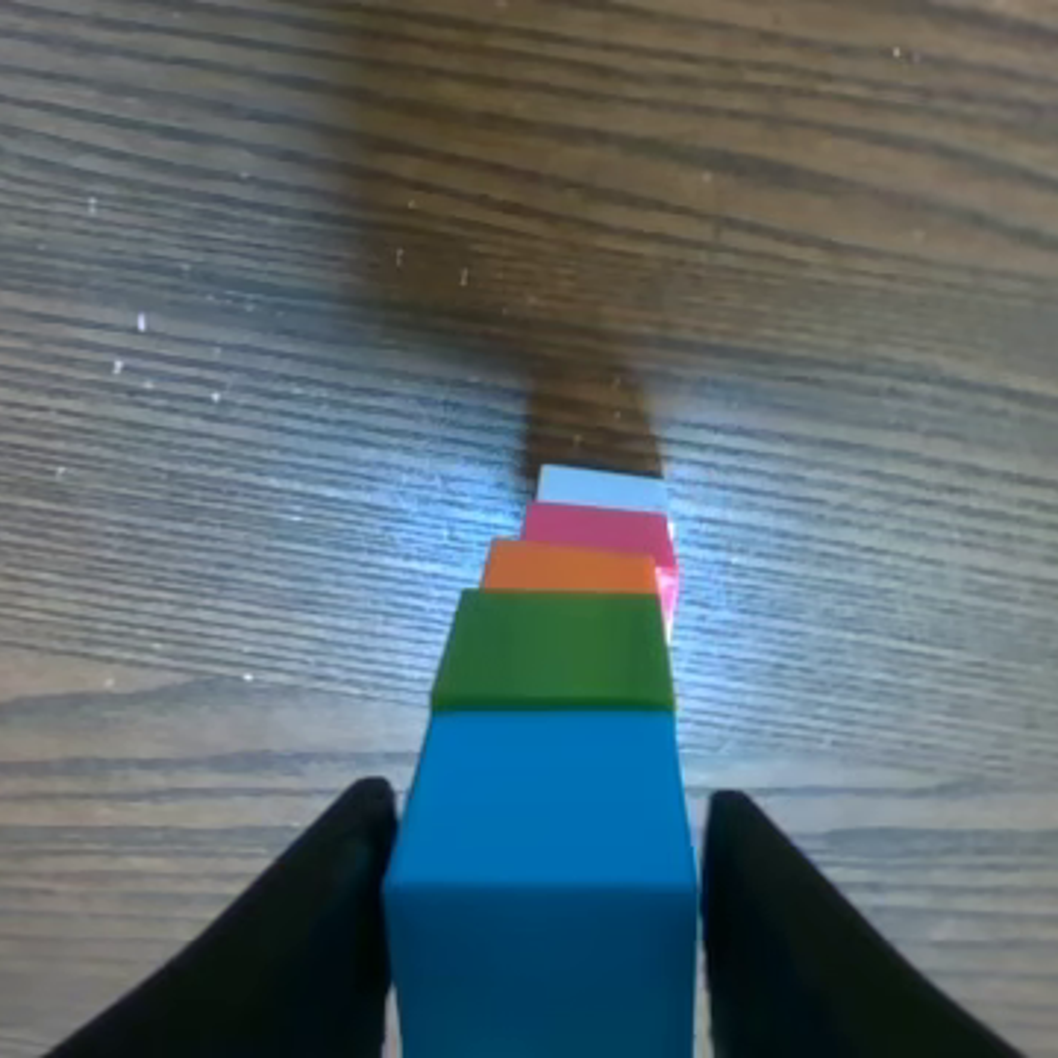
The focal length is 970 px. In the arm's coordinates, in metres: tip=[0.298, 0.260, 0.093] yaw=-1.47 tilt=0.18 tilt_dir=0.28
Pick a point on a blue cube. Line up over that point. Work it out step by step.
Blue cube: at (542, 912)
Where the gripper would land: (547, 834)
Offset right in the picture ~ 0.000 m
Offset up in the picture ~ 0.003 m
Picture right, in the arm's axes = (cos(yaw), sin(yaw)) = (cos(-1.47), sin(-1.47)) = (0.101, -0.995)
Picture up, in the arm's axes = (-sin(yaw), cos(yaw)) = (0.995, 0.101)
Move = offset right * picture right + offset up * picture up = 0.000 * (0.101, -0.995) + 0.003 * (0.995, 0.101) = (0.003, 0.000) m
New position = tip + move = (0.298, 0.260) + (0.003, 0.000) = (0.301, 0.260) m
Distance to move = sqrt(0.003**2 + 0.000**2) = 0.003 m
Already lined up (within 0.02 m)? 0.003 < 0.02, so yes
